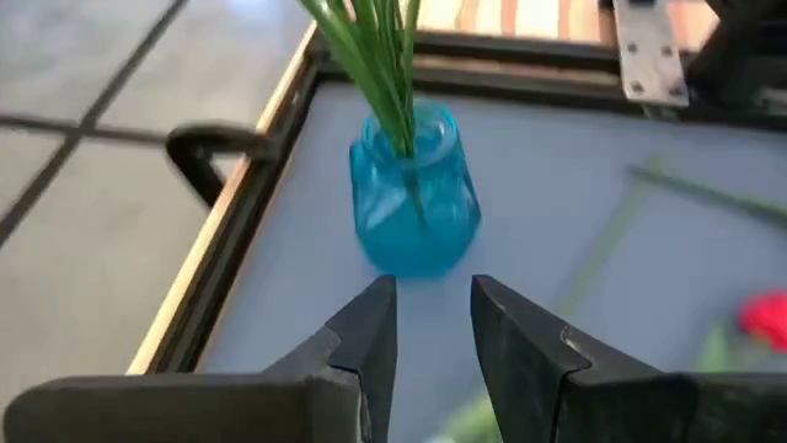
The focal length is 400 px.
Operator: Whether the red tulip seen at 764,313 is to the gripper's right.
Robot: yes
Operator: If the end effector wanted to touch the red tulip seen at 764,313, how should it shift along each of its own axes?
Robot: right by 20.9 centimeters / down by 7.5 centimeters / forward by 10.9 centimeters
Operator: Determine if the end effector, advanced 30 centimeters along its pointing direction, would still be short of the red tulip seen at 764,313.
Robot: no
